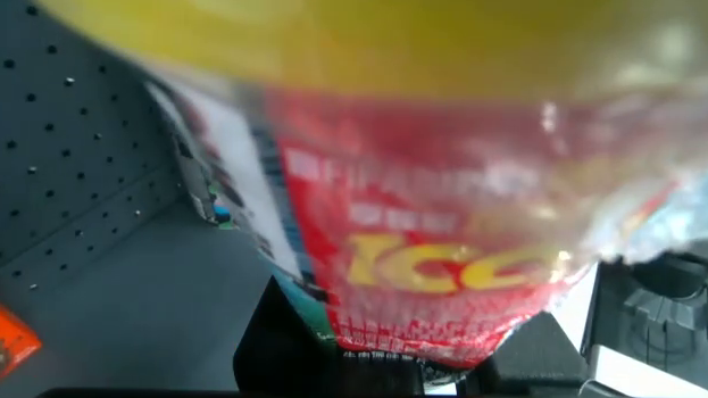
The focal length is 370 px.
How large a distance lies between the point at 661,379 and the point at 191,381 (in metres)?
0.525

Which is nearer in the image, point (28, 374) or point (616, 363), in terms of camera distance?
point (28, 374)

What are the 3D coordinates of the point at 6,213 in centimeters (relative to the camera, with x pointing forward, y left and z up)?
(25.9, 24.5, -1.0)

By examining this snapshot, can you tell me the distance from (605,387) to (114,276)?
1.815 feet

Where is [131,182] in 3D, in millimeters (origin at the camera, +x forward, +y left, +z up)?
(339, 205, 15)

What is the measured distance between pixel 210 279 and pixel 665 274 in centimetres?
56.8

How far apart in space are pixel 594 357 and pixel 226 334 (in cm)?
44.8

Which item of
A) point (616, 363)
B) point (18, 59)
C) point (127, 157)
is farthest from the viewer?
point (616, 363)

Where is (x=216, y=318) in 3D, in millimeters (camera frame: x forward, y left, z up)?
(332, 124, -108)

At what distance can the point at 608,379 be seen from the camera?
0.440 m

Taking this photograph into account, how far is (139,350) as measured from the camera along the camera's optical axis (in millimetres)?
303

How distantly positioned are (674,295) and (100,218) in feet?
2.259

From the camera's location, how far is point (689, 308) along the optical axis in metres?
0.483

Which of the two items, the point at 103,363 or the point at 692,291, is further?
the point at 692,291

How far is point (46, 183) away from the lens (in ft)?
0.898

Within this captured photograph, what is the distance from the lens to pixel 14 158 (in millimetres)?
249

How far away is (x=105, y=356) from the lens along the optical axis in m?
0.294

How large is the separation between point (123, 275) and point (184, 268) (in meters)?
0.052

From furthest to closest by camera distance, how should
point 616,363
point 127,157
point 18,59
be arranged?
point 616,363 > point 127,157 > point 18,59

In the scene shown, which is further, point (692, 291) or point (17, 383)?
point (692, 291)

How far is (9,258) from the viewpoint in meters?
0.274

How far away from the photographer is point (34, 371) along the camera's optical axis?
27.8cm

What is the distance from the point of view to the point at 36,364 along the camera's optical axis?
0.281m
